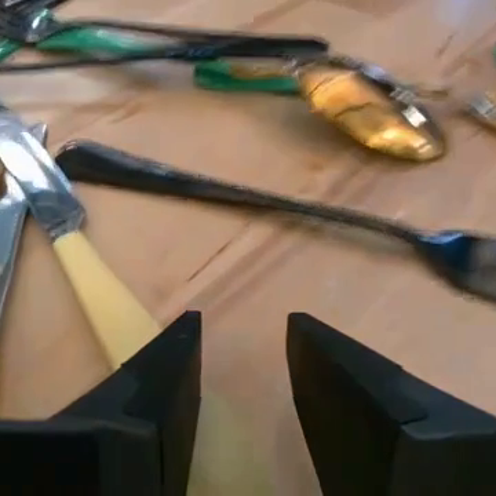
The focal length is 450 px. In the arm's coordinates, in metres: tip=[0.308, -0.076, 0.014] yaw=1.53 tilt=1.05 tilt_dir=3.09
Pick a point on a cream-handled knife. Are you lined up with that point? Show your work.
Cream-handled knife: at (70, 248)
Going straight down, the gripper lands at: (225, 367)
Gap right in the picture ≈ -0.050 m
Gap up in the picture ≈ 0.040 m
Picture right, in the arm's axes = (cos(yaw), sin(yaw)) = (cos(1.53), sin(1.53)) = (0.041, 0.999)
Picture up, in the arm's axes = (-sin(yaw), cos(yaw)) = (-0.999, 0.041)
Move = gap right * picture right + gap up * picture up = -0.050 * (0.041, 0.999) + 0.040 * (-0.999, 0.041) = (-0.042, -0.048) m
Goal = tip + move = (0.308, -0.076) + (-0.042, -0.048) = (0.266, -0.124) m
Length of the move = sqrt((-0.042)^2 + (-0.048)^2) = 0.064 m
Lined up (within 0.02 m)? 0.064 >= 0.02, so no
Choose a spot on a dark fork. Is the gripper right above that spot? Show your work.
Dark fork: at (301, 211)
Going straight down, the gripper lands at: (225, 367)
Gap right in the picture ≈ 0.027 m
Gap up in the picture ≈ 0.053 m
Picture right, in the arm's axes = (cos(yaw), sin(yaw)) = (cos(1.53), sin(1.53)) = (0.041, 0.999)
Picture up, in the arm's axes = (-sin(yaw), cos(yaw)) = (-0.999, 0.041)
Move = gap right * picture right + gap up * picture up = 0.027 * (0.041, 0.999) + 0.053 * (-0.999, 0.041) = (-0.052, 0.029) m
Goal = tip + move = (0.308, -0.076) + (-0.052, 0.029) = (0.256, -0.047) m
Length of the move = sqrt((-0.052)^2 + 0.029^2) = 0.060 m
Lined up (within 0.02 m)? 0.060 >= 0.02, so no
